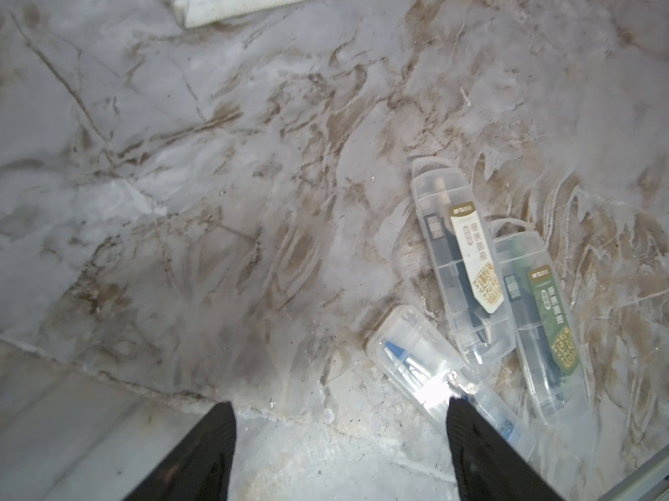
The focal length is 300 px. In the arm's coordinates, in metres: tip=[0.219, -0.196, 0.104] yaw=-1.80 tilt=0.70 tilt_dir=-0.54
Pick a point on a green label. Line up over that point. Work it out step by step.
Green label: pixel (540, 277)
Where the gripper would land: (306, 364)
Offset right in the image: about 0.163 m
Offset up in the image: about 0.052 m
Image right, in the arm's axes = (cos(yaw), sin(yaw)) = (cos(-1.80), sin(-1.80)) = (-0.227, -0.974)
Image up, in the arm's axes = (-sin(yaw), cos(yaw)) = (0.974, -0.227)
Move = offset right * image right + offset up * image up = 0.163 * (-0.227, -0.974) + 0.052 * (0.974, -0.227) = (0.014, -0.171) m
Target = tip + move = (0.219, -0.196) + (0.014, -0.171) = (0.233, -0.367) m
Length of the move = sqrt(0.014^2 + (-0.171)^2) = 0.172 m
Lined up before the move (within 0.02 m)? 0.172 >= 0.02, so no
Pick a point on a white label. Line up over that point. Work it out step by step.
White label: pixel (467, 226)
Where the gripper would land: (306, 364)
Offset right in the image: about 0.108 m
Offset up in the image: about 0.085 m
Image right, in the arm's axes = (cos(yaw), sin(yaw)) = (cos(-1.80), sin(-1.80)) = (-0.227, -0.974)
Image up, in the arm's axes = (-sin(yaw), cos(yaw)) = (0.974, -0.227)
Move = offset right * image right + offset up * image up = 0.108 * (-0.227, -0.974) + 0.085 * (0.974, -0.227) = (0.058, -0.124) m
Target = tip + move = (0.219, -0.196) + (0.058, -0.124) = (0.277, -0.320) m
Length of the move = sqrt(0.058^2 + (-0.124)^2) = 0.137 m
Lined up before the move (within 0.02 m)? 0.137 >= 0.02, so no
